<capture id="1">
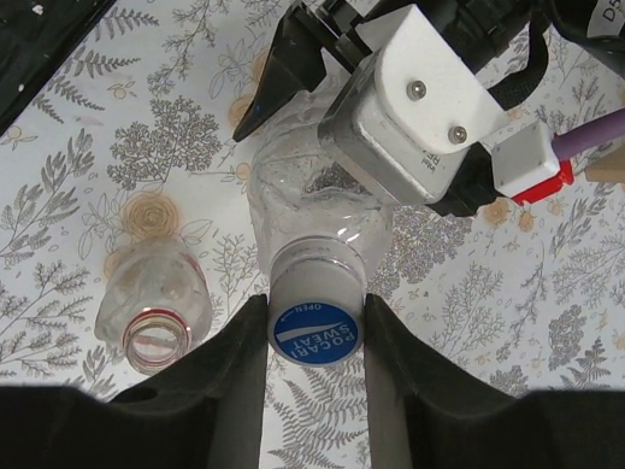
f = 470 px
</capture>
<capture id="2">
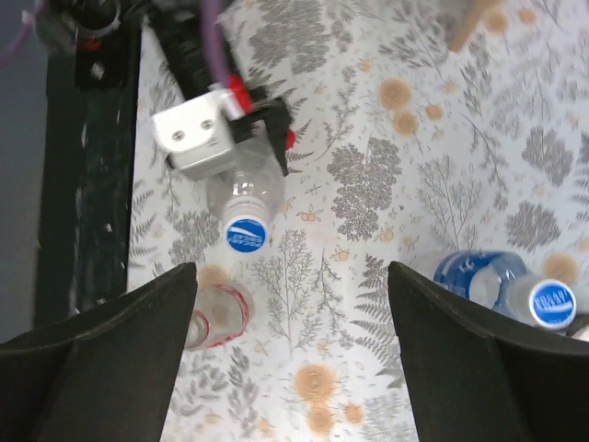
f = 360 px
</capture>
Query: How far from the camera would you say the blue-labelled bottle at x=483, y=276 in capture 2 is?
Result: 26.0 cm.
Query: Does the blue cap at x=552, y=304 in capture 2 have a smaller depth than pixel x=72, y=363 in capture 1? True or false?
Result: True.
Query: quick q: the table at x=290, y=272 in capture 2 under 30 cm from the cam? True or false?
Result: False.
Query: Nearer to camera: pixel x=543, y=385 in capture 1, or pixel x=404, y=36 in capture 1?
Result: Pixel x=404, y=36 in capture 1.
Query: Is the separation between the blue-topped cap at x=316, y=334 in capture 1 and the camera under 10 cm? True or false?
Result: False.
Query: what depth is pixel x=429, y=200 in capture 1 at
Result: 15.0 cm.
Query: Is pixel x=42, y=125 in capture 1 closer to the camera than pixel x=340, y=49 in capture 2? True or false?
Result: True.
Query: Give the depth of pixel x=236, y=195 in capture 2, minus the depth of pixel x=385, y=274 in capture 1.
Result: -18.0 cm.
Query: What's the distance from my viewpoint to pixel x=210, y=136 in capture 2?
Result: 22.5 cm.
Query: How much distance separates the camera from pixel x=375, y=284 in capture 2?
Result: 43.1 cm.
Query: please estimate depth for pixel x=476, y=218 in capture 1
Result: 44.2 cm.
